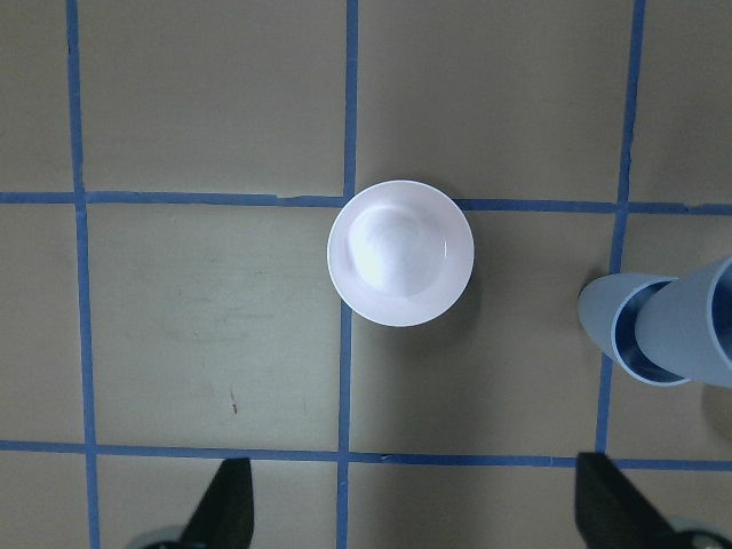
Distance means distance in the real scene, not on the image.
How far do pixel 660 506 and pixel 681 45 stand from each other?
0.421 meters

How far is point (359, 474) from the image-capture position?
1.661 feet

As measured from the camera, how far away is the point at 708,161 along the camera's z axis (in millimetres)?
463

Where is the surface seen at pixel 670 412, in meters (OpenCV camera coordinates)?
(0.281, 0.126, 0.493)

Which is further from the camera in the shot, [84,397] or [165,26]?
[84,397]

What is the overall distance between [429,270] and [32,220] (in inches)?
14.23

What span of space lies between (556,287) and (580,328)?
0.045 m

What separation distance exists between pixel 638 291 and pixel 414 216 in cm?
18.7

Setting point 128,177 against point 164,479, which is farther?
point 164,479

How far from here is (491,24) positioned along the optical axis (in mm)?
451

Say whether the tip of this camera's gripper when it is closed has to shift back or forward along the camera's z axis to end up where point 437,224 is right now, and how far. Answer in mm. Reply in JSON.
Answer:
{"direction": "forward", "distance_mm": 299}

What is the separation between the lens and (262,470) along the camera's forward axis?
0.507 meters

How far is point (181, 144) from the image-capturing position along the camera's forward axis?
46.8cm

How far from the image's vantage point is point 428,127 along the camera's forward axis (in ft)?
1.520

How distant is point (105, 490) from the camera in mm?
513

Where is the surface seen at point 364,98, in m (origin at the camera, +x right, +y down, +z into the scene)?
(-0.004, -0.154, 0.461)

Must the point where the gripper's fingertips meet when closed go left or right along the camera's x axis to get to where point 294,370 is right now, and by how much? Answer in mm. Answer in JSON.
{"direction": "left", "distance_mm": 82}

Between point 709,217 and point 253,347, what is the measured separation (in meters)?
0.426

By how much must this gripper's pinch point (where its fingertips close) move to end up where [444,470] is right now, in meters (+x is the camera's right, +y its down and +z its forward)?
(0.059, 0.127, 0.344)

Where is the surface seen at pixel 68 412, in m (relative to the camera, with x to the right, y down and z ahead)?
(-0.286, 0.129, 0.503)

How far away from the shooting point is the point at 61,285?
487 millimetres

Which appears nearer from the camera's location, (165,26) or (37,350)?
(165,26)

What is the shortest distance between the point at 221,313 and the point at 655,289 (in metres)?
0.359

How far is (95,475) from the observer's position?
511 mm

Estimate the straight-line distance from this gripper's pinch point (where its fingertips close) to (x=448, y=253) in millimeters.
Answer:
314
